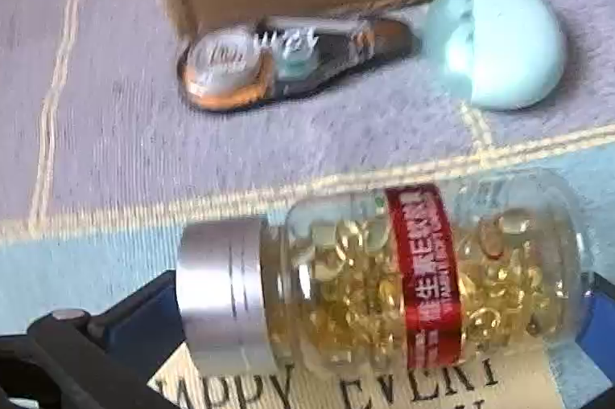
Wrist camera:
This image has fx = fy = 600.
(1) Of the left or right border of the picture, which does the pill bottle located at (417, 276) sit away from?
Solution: Left
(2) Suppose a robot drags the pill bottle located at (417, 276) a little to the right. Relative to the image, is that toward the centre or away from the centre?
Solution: Away from the centre
